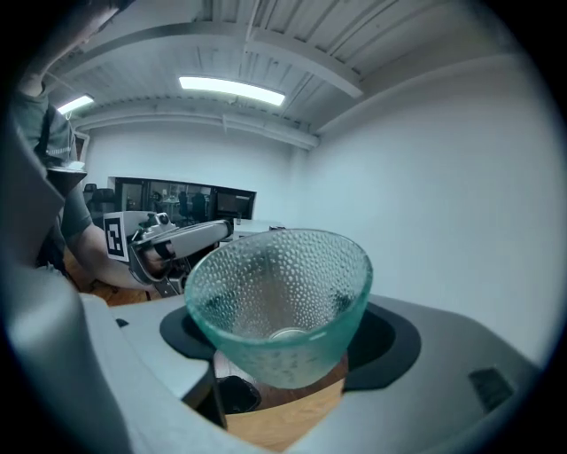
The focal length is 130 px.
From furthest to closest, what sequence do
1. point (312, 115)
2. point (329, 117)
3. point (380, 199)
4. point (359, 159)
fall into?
point (312, 115) > point (329, 117) > point (359, 159) > point (380, 199)

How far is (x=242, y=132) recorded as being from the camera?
7.829ft

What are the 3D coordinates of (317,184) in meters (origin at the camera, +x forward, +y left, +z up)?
(2.088, -0.555, 0.622)

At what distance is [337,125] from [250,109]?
1.707 m

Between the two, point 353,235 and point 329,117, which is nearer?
point 353,235

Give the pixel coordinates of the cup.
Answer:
(279,301)

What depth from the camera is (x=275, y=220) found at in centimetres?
293.0

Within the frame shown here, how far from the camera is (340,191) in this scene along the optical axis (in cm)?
160.0

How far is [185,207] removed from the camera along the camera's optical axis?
2.539 metres

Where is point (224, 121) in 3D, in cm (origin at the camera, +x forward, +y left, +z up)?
(171.4, 91.6, 158.9)

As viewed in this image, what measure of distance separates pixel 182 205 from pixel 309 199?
2.644 meters

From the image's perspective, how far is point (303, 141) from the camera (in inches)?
82.84

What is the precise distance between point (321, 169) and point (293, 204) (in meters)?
0.864

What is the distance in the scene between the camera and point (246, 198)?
3.090 meters

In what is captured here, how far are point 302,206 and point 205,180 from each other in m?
1.973

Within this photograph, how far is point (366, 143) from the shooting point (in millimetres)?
1207

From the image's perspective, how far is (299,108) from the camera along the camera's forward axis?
194.3 centimetres

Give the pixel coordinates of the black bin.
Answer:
[231, 395]

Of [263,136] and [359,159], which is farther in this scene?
[263,136]
